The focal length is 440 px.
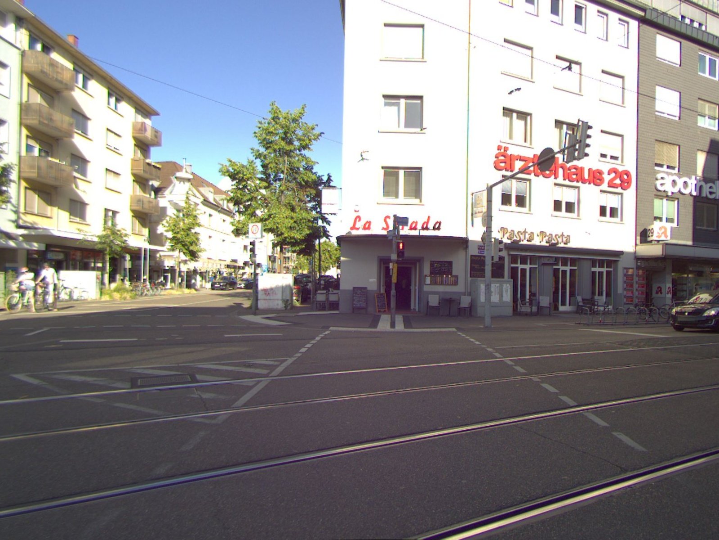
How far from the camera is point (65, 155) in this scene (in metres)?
31.8

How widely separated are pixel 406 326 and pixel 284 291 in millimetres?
8373

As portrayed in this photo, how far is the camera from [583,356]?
28.4ft

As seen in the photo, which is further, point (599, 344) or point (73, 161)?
point (73, 161)

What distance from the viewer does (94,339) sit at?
10089 millimetres

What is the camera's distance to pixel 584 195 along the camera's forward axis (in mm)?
22618

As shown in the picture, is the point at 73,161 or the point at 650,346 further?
the point at 73,161

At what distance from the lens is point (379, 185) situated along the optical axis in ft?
65.6

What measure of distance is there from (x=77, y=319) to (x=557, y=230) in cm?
2043

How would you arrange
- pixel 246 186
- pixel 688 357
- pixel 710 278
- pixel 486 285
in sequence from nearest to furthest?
pixel 688 357 → pixel 486 285 → pixel 246 186 → pixel 710 278

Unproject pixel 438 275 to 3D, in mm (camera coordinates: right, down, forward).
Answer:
(3539, 221, 19476)

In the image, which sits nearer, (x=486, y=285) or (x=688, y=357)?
(x=688, y=357)

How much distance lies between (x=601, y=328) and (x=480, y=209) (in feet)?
22.4

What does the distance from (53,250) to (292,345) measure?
2864cm

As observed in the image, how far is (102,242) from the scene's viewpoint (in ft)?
97.5

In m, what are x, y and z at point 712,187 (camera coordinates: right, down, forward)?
(22.15, -4.95, 26.51)

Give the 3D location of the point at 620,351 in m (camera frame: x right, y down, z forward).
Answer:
(5.62, 1.69, 9.19)

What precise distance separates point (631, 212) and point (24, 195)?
1417 inches

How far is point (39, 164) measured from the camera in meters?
28.1

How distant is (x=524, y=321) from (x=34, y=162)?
95.8 feet

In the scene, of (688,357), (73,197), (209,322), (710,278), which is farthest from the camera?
(73,197)

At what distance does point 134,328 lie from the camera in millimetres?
12428

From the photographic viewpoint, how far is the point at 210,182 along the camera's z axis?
235 ft
